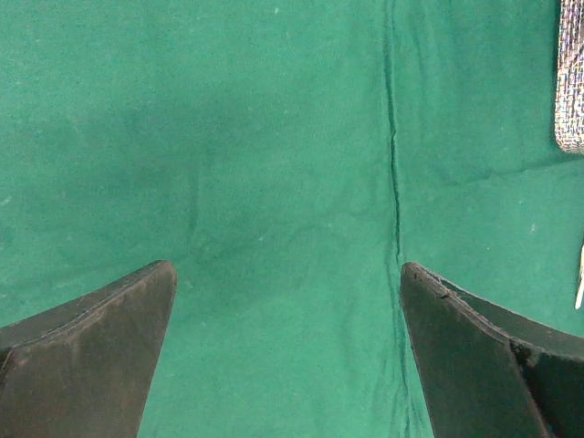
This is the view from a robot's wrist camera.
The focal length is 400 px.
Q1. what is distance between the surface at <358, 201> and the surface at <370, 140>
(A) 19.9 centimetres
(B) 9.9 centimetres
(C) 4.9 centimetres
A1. C

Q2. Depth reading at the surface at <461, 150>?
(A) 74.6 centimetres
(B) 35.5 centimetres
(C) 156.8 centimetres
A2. B

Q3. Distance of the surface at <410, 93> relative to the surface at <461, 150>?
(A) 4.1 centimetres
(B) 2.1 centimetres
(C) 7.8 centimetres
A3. C

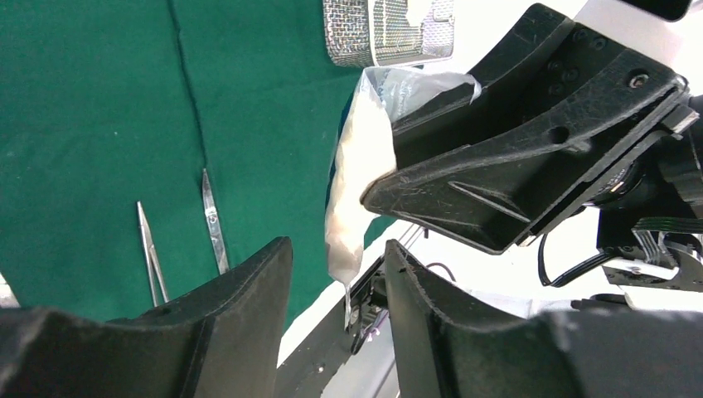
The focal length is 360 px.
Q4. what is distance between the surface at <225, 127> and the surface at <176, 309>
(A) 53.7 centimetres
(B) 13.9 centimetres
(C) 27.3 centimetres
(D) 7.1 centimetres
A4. C

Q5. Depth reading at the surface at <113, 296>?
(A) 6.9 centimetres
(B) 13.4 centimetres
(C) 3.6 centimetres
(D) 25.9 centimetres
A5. D

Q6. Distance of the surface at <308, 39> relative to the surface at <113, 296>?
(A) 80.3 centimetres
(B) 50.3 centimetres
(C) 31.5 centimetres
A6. C

